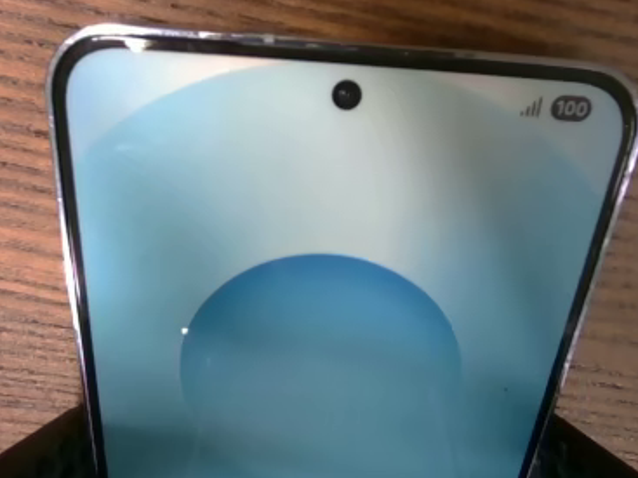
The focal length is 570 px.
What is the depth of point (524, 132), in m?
0.070
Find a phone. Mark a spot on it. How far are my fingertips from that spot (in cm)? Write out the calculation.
Where the fingertips would meet: at (308, 440), depth: about 9.5 cm
Phone: at (338, 202), depth: about 7.2 cm
Ahead = object depth - fingertip depth = 7.2 - 9.5 = -2.3 cm
Right of the fingertips: about 0.4 cm
Down from the fingertips: about -3.9 cm
Distance = sqrt(ahead^2 + right^2 + down^2) = sqrt((-2.3)^2 + 0.4^2 + (-3.9)^2) = 4.5 cm
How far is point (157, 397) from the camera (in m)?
0.084
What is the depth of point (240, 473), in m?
0.090
